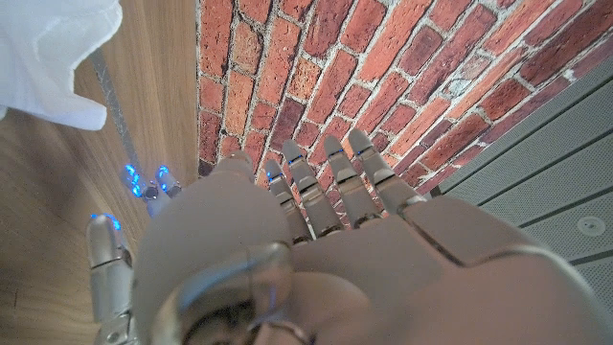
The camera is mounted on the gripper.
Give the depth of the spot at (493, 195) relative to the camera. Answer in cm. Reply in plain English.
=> The camera is separated from the spot at (493, 195) by 127.6 cm.
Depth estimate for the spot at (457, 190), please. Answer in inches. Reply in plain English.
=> From the viewpoint of this photo, the spot at (457, 190) is 57.7 in away.
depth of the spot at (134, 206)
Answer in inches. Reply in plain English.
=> From the lens, the spot at (134, 206) is about 15.7 in away.
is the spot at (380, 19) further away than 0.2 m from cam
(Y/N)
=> Y.
